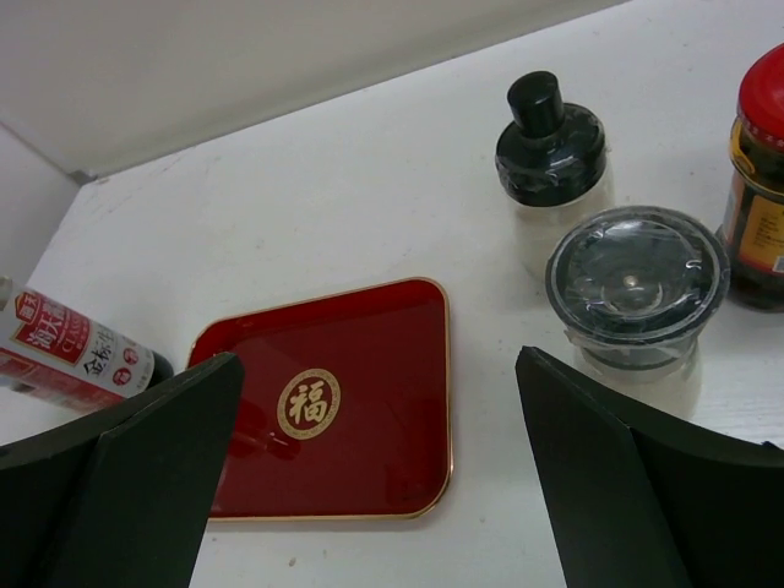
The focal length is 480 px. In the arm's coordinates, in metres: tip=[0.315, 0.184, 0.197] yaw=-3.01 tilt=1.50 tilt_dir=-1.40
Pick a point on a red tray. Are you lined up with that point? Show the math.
Red tray: at (344, 434)
Spot straight below the gripper: (513, 490)
Gap right in the picture ≈ -0.112 m
Gap up in the picture ≈ 0.049 m
Picture right, in the arm's axes = (cos(yaw), sin(yaw)) = (cos(-3.01), sin(-3.01)) = (-0.991, -0.131)
Picture up, in the arm's axes = (-sin(yaw), cos(yaw)) = (0.131, -0.991)
Move = gap right × picture right + gap up × picture up = -0.112 × (-0.991, -0.131) + 0.049 × (0.131, -0.991) = (0.117, -0.034) m
New position = tip + move = (0.315, 0.184) + (0.117, -0.034) = (0.432, 0.150) m
Length of the move = √(0.117² + (-0.034)²) = 0.122 m
Lined up (within 0.02 m)? 0.122 ≥ 0.02, so no
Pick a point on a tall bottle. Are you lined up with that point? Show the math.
Tall bottle: at (551, 152)
Spot straight below the gripper: (513, 490)
Gap right in the picture ≈ 0.068 m
Gap up in the picture ≈ 0.132 m
Picture right, in the arm's axes = (cos(yaw), sin(yaw)) = (cos(-3.01), sin(-3.01)) = (-0.991, -0.131)
Picture up, in the arm's axes = (-sin(yaw), cos(yaw)) = (0.131, -0.991)
Move = gap right × picture right + gap up × picture up = 0.068 × (-0.991, -0.131) + 0.132 × (0.131, -0.991) = (-0.050, -0.140) m
New position = tip + move = (0.315, 0.184) + (-0.050, -0.140) = (0.265, 0.044) m
Length of the move = √((-0.050)² + (-0.140)²) = 0.149 m
Lined up (within 0.02 m)? 0.149 ≥ 0.02, so no
